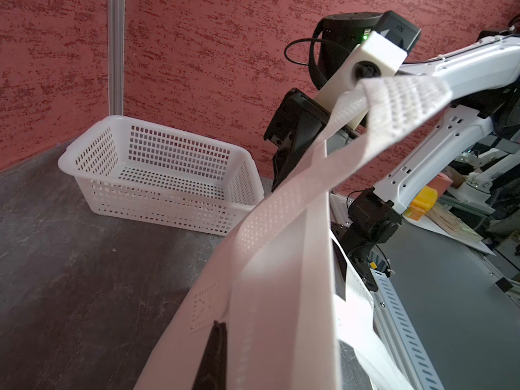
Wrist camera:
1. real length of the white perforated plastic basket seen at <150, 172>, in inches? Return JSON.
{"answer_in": 13.7}
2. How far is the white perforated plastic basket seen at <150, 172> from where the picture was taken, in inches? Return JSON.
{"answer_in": 23.0}
